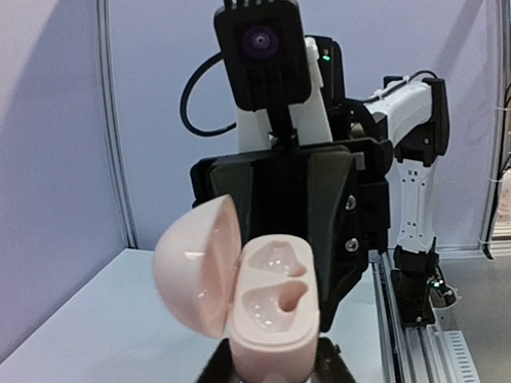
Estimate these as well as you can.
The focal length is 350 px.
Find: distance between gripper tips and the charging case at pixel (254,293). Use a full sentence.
Measured from the fingertips, the charging case at pixel (254,293) is 2.9 cm away.
